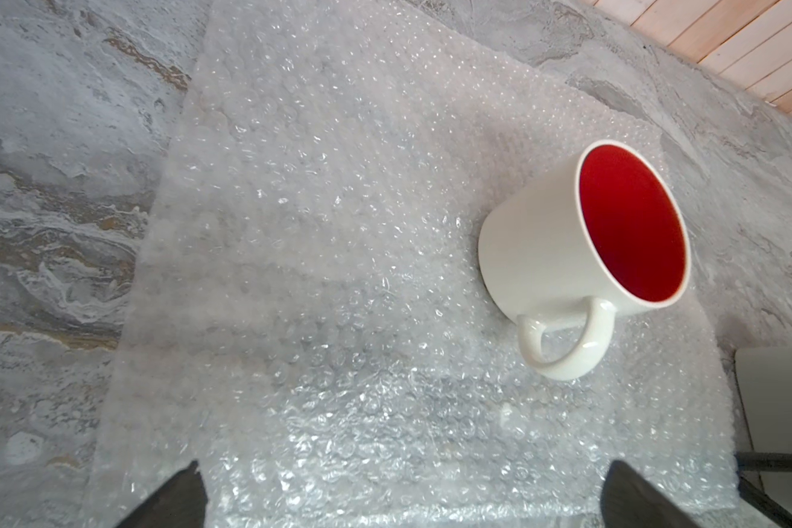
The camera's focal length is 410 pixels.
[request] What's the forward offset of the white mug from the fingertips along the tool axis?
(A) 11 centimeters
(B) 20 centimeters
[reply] A
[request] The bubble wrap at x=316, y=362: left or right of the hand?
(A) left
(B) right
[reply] A
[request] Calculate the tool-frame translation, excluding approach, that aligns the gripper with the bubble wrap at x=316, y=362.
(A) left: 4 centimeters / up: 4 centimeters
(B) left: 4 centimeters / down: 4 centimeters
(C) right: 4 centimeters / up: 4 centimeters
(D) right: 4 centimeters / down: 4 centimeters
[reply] B
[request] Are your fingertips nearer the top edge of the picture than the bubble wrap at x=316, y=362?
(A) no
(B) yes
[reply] A
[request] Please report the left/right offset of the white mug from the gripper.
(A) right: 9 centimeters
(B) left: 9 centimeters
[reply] A
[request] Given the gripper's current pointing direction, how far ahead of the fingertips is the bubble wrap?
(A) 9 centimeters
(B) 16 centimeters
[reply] A
